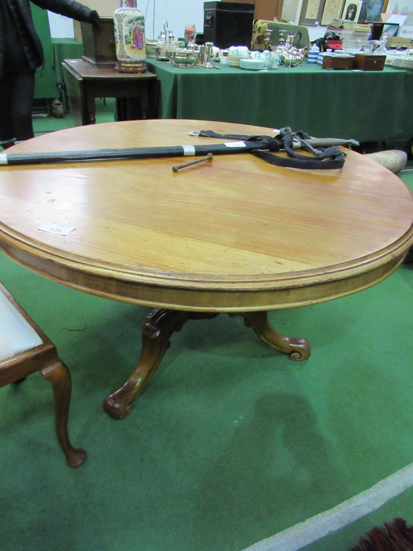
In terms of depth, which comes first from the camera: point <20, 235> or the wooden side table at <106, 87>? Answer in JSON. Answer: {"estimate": "point <20, 235>"}
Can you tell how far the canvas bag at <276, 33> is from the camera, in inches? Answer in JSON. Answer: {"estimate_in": 130.9}
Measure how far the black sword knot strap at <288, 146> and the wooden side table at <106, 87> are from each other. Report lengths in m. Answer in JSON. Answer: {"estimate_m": 1.358}
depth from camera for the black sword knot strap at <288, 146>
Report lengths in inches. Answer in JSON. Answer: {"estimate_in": 63.7}
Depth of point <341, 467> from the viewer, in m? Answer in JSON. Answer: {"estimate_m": 1.568}
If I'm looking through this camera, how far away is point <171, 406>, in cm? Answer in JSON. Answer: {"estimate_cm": 169.8}
